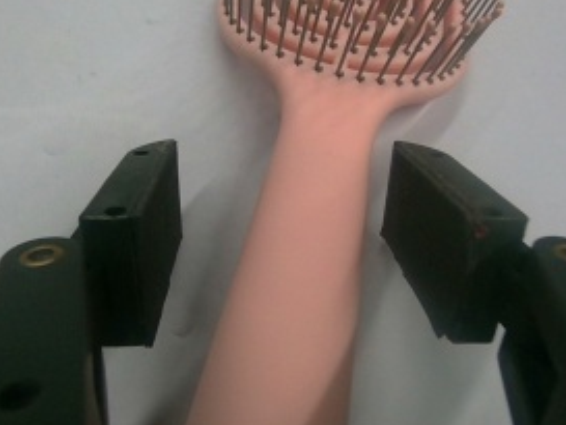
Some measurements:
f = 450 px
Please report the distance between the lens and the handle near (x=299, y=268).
Close to 81 millimeters.
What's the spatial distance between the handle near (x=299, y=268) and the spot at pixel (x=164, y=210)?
Straight line: 27 millimeters.
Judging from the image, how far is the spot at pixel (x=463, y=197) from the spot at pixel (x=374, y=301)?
It comes to 38 millimeters.
